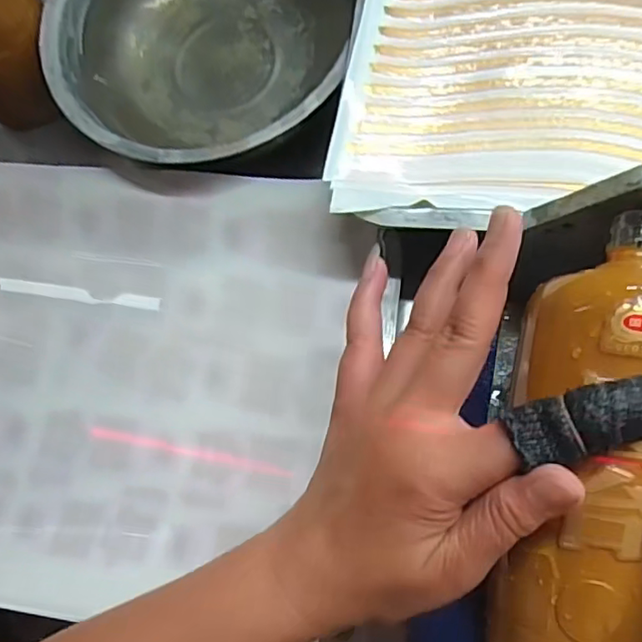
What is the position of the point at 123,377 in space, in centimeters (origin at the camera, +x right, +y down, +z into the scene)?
(-12.0, 4.0, 37.0)

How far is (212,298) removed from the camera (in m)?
0.378

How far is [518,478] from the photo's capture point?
0.184 metres

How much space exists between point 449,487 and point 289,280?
0.207 metres

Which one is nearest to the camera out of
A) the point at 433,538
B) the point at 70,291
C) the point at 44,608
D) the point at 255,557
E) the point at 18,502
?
the point at 433,538

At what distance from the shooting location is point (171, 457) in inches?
13.59

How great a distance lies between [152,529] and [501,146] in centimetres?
29.1

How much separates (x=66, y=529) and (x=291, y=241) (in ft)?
0.718

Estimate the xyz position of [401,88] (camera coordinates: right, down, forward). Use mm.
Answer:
(46, -122, 344)

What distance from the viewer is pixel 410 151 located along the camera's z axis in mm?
331

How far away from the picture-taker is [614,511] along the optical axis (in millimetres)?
185

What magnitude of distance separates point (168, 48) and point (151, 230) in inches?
5.27

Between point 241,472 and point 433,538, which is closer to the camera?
point 433,538

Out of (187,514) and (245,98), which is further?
(245,98)

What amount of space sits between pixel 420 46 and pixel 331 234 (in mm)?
113

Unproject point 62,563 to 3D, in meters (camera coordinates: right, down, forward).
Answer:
(-0.150, 0.143, 0.330)

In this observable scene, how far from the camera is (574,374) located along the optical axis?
0.653ft

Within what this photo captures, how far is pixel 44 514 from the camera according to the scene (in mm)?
350

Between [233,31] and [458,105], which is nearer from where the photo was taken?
[458,105]

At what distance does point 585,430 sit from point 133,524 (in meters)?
0.265

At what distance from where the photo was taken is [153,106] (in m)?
0.428

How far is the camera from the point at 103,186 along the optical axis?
0.402 m

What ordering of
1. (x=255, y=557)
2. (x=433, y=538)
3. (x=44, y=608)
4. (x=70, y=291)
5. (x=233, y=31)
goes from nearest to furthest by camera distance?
(x=433, y=538) < (x=255, y=557) < (x=44, y=608) < (x=70, y=291) < (x=233, y=31)
